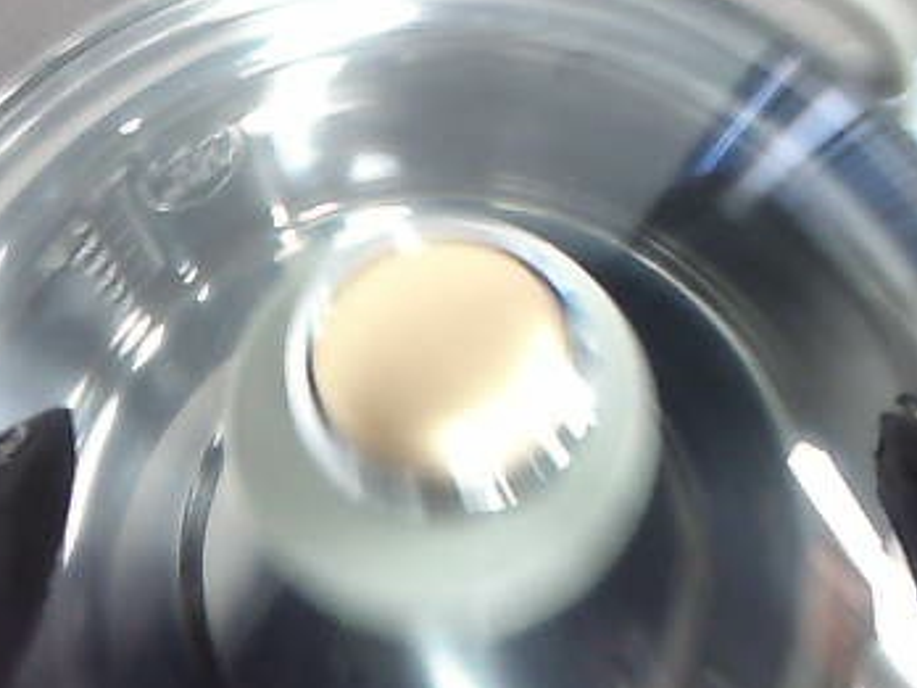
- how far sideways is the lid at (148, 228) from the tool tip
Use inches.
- Approximately 3 in left.
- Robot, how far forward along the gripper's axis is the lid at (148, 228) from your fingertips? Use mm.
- 145 mm ahead.
